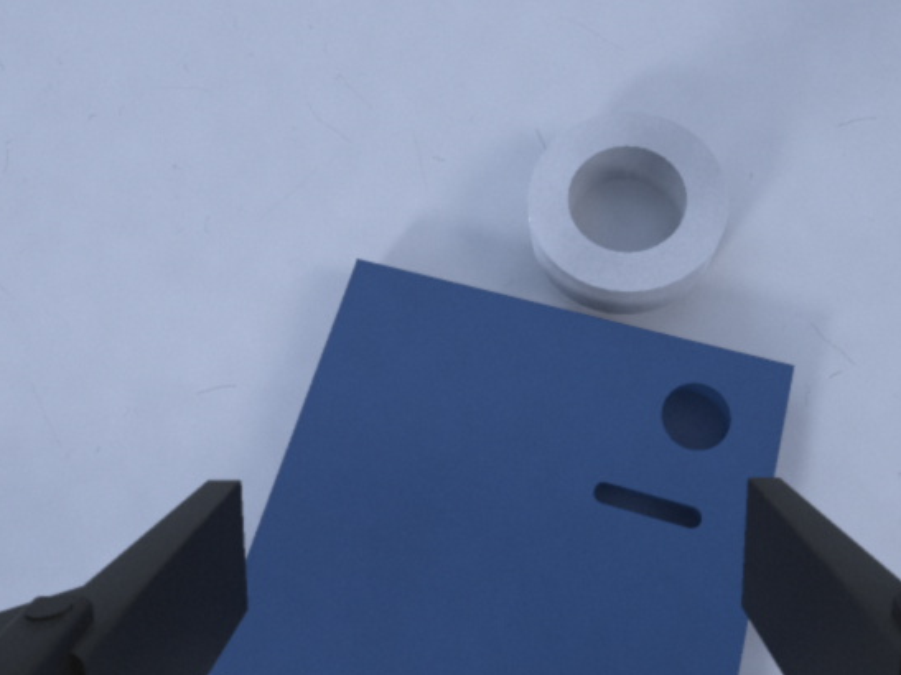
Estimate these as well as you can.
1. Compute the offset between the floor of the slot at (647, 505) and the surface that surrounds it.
About 0.9 centimeters.
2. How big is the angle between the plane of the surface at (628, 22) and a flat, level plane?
About 0°.
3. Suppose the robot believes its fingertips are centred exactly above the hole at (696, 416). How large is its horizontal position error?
About 5.5 centimeters.
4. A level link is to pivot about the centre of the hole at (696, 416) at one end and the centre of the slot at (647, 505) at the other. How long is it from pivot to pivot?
About 2.5 centimeters.
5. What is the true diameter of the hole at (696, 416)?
About 1.7 centimeters.
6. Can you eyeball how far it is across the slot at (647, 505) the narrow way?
About 0.5 centimeters.
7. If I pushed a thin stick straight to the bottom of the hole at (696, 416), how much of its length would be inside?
About 1.0 centimeters.
